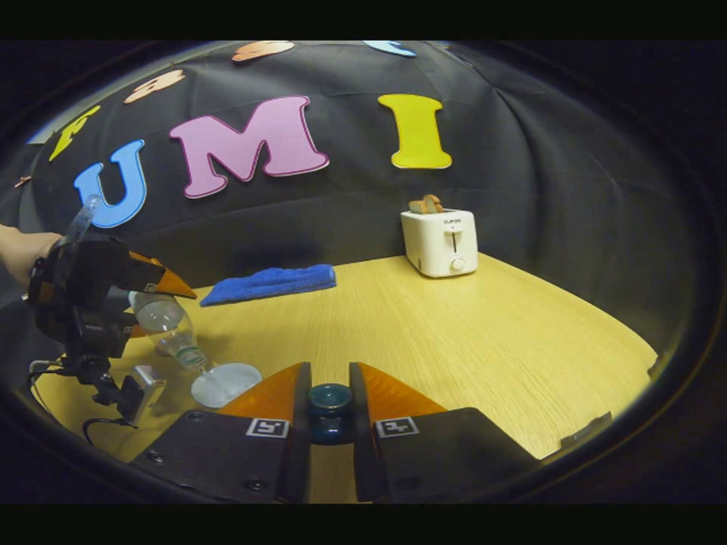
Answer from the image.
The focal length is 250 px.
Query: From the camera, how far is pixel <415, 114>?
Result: 51.6 cm
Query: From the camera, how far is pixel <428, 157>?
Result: 58.2 cm
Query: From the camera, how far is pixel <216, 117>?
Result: 42.0 cm
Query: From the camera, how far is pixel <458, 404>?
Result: 19.9 cm
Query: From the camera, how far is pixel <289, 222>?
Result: 60.7 cm
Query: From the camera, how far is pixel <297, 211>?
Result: 59.9 cm
